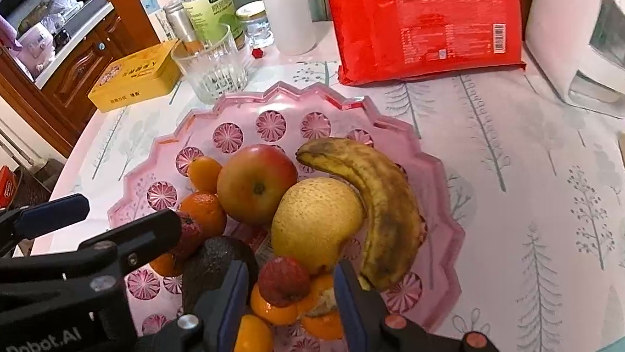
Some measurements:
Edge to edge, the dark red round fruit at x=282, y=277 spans 3.3 centimetres.
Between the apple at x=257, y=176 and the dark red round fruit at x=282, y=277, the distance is 8.4 centimetres.
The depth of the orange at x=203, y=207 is 22.1 centimetres.
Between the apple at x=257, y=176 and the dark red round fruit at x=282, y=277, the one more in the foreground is the dark red round fruit.
